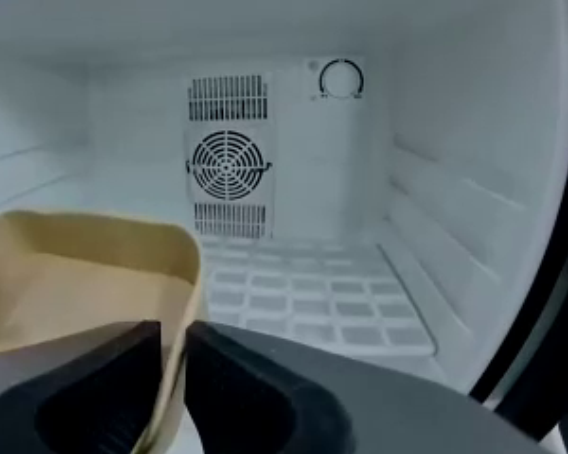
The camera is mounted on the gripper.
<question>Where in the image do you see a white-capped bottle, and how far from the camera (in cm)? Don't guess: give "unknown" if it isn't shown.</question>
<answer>unknown</answer>
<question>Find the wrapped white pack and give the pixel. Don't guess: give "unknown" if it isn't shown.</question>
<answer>unknown</answer>
<question>For this image, determine the depth of the surface at (360, 52).</question>
<answer>~27.3cm.</answer>
<question>Is the surface at (201, 218) more remote from the camera than the surface at (226, 269)? True or false?</question>
<answer>True.</answer>
<question>Find a round fan grille. Give the pixel, then the depth in cm. Don't guess: give "unknown" if it isn't shown.</question>
<answer>(230, 163), 30.7cm</answer>
